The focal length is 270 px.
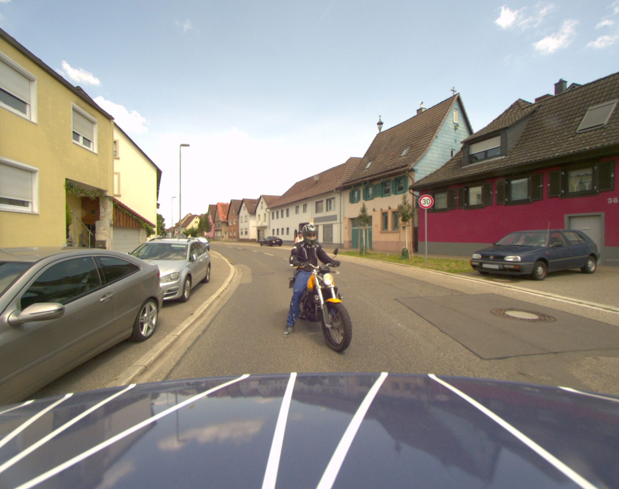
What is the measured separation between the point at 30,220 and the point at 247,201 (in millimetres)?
51149

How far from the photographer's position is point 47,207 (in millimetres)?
8058

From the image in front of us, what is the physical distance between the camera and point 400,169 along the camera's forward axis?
19464mm

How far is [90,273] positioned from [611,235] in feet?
51.4

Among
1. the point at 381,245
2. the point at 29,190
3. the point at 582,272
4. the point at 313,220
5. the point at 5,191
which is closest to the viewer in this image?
the point at 5,191

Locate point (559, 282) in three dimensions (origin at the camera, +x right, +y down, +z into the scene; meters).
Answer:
(7.24, 1.09, 8.27)

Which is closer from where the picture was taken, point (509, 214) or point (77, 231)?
point (77, 231)

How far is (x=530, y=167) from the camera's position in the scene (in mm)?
12225

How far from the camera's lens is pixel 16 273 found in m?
2.43

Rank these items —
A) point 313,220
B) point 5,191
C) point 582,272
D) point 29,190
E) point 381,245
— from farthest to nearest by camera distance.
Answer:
point 313,220 → point 381,245 → point 582,272 → point 29,190 → point 5,191

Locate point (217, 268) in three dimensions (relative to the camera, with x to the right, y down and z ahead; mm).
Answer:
(-4963, 1246, 14151)

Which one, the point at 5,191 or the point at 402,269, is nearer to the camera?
the point at 5,191

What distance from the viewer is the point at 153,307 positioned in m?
4.05

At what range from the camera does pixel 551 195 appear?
39.4ft

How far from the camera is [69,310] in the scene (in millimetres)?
2670

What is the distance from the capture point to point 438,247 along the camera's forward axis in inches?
675

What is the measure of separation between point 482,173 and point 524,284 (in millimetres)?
7954

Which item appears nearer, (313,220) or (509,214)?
(509,214)

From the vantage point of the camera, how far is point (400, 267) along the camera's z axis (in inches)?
488

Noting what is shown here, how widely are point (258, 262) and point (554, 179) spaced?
1517cm

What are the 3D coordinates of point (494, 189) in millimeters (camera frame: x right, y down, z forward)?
(9333, -2819, 14101)

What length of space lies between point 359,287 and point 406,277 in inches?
93.4

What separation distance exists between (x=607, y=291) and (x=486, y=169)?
340 inches
